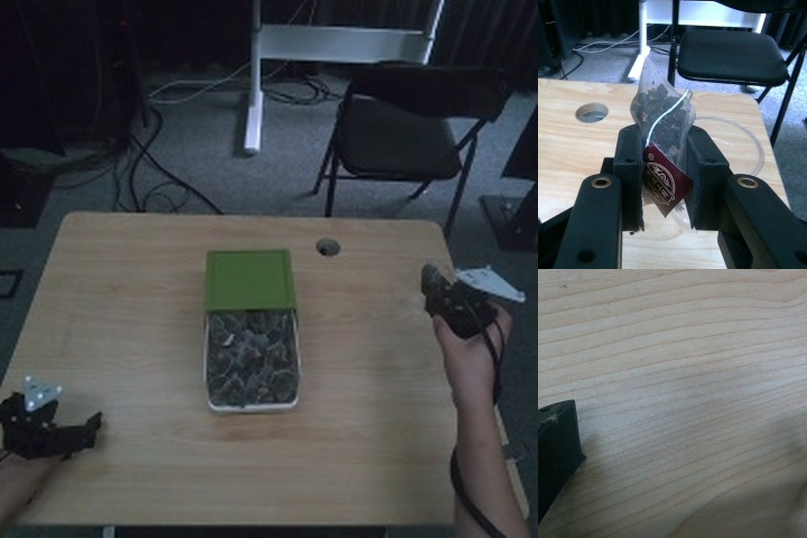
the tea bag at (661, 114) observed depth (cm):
10.1
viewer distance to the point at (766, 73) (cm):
83.1
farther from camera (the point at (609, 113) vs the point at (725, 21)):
point at (725, 21)
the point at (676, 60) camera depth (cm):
92.2
